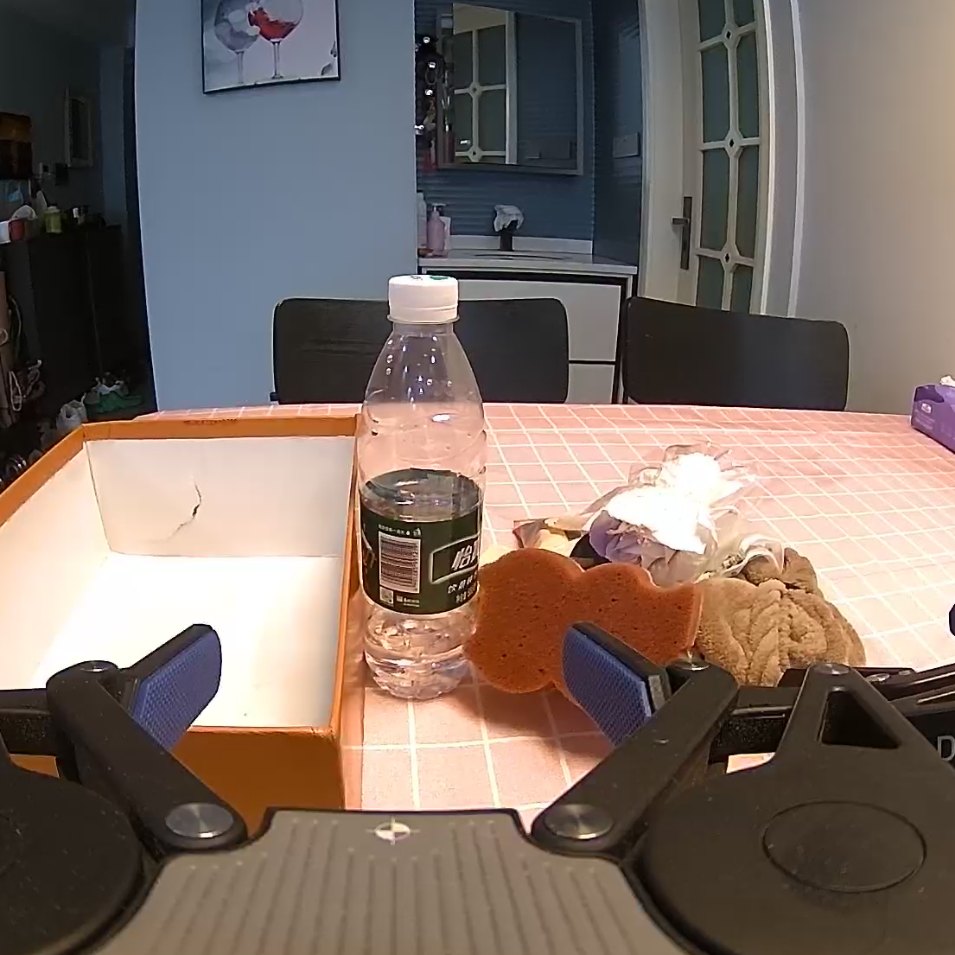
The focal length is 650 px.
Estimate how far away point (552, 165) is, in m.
2.373
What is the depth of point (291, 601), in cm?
42.9
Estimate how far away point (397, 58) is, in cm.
170.3
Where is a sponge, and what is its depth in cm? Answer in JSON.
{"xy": [534, 595], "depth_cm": 32.5}
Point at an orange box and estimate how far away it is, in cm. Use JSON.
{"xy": [140, 531], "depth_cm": 47.1}
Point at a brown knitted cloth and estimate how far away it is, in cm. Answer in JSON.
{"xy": [769, 621], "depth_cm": 31.3}
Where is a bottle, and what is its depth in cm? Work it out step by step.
Location: (419, 438)
Opposite edges: (358, 487), (482, 487)
Size in pixels = 482 − 358 = 124 px
True size ≈ 6.1 cm
Depth = focal length × true size ÷ size in pixels = 650 × 6.1 ÷ 124 = 32.0 cm
